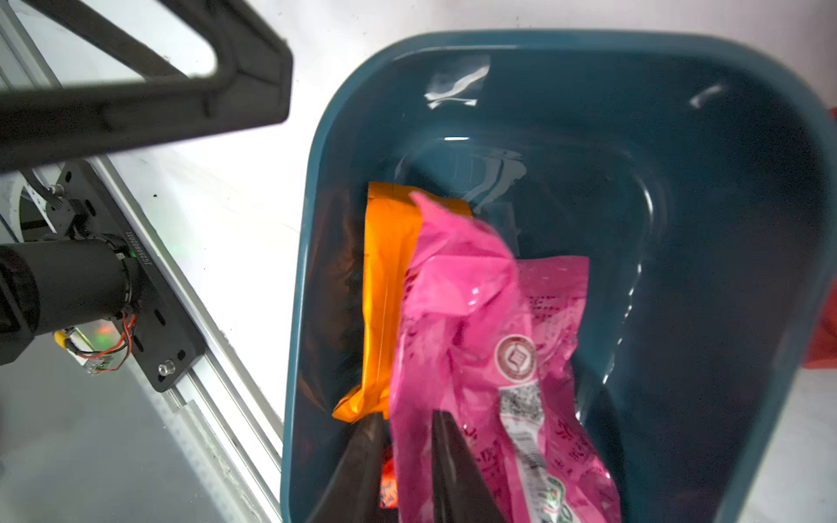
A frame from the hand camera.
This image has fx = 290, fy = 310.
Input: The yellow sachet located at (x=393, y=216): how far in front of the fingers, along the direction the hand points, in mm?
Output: Approx. 71 mm.
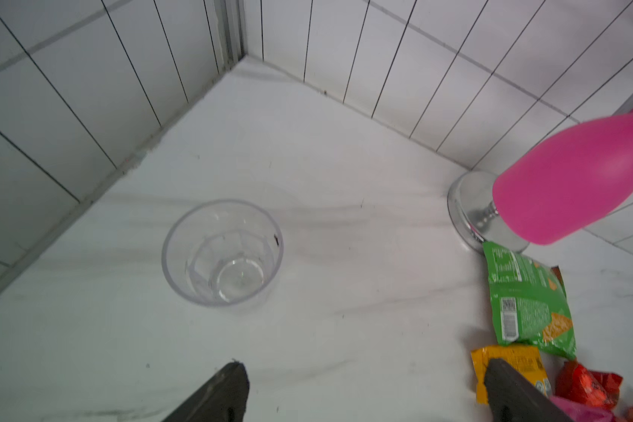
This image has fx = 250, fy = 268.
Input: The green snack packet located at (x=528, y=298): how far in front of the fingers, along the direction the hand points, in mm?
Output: Approx. 178 mm.
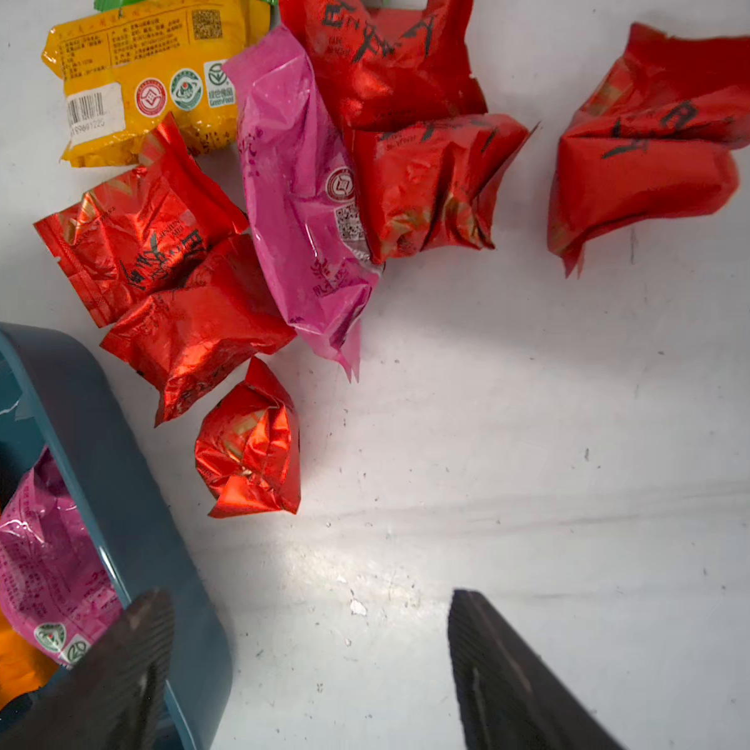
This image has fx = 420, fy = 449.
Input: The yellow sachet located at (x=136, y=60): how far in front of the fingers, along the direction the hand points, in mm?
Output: Approx. 164 mm.
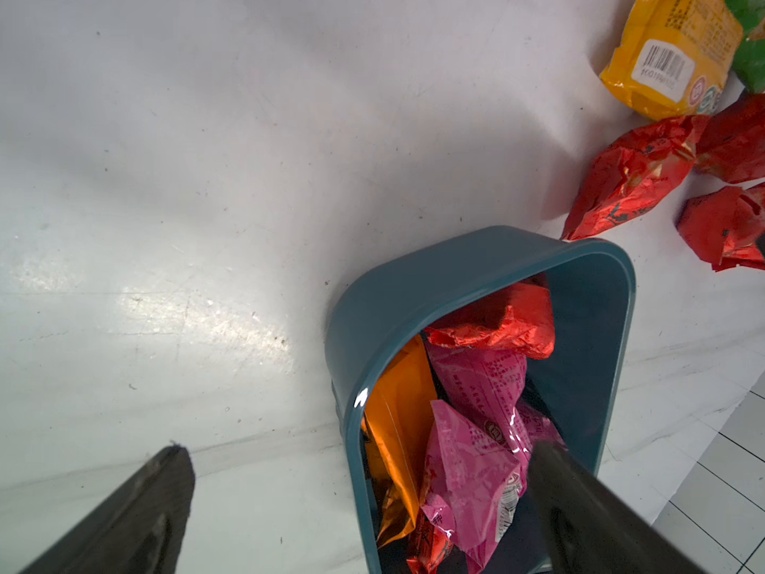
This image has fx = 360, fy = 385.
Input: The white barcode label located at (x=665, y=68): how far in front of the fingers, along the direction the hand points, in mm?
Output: Approx. 144 mm.
